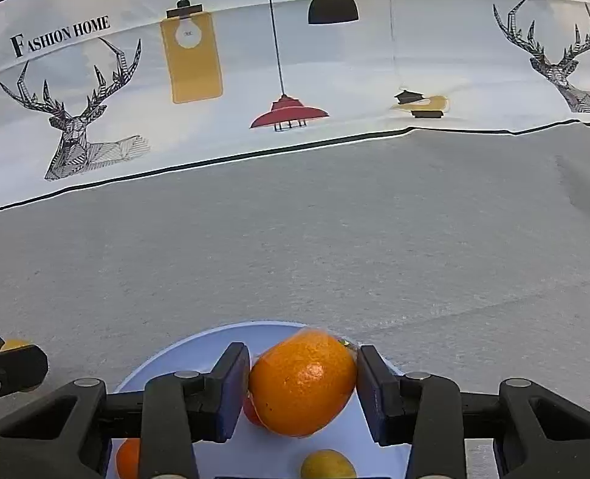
Operator: What's the length of the vector from the spot at (20,238) to the spot at (423,434)?
[A] 0.840 metres [B] 0.430 metres
Robot: B
Operator: What is the direct line distance between the spot at (10,378) and the spot at (17,312)?
[A] 0.197 metres [B] 0.340 metres
Robot: A
Operator: Determine whether the spot at (423,434) is located at a distance greater than 0.046 metres from the camera.
[A] Yes [B] No
Robot: A
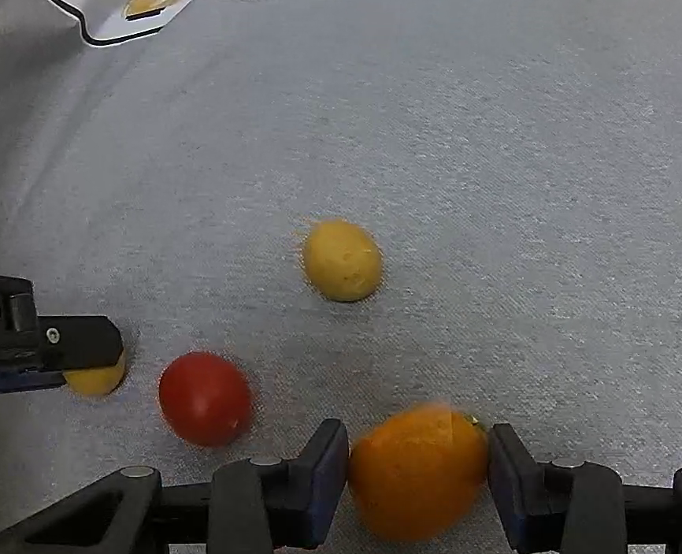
Operator: What's the length of the vector from the spot at (3,72) to the spot at (350,335)?
[A] 0.274 metres [B] 0.518 metres
Robot: A
Operator: What is the direct line distance between the spot at (531,306) and the spot at (521,31)?
[A] 0.219 metres [B] 0.145 metres [C] 0.096 metres
Robot: B
Operator: Determine whether the spot at (531,306) is located at a distance greater than 0.5 metres from the camera.
[A] Yes [B] No
Robot: B
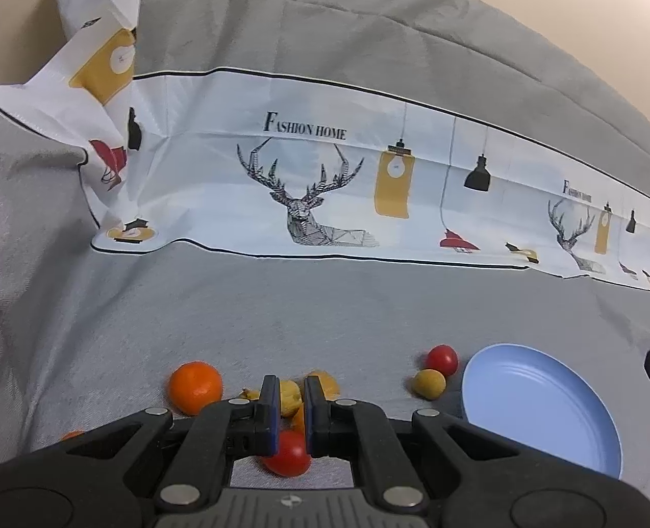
Operator: What's the length of the vector from the spot at (598,170) to the spot at (551,266)?
[A] 0.212 metres [B] 0.343 metres
Robot: B
Operator: What is the direct line distance between the spot at (357,232) and the spot at (30,438)?
[A] 1.451 metres [B] 0.830 metres [C] 0.474 metres
Robot: C
Operator: Determine whether the spot at (205,276) is located at a distance greater than 0.8 metres from the camera.
[A] Yes [B] No
Robot: B
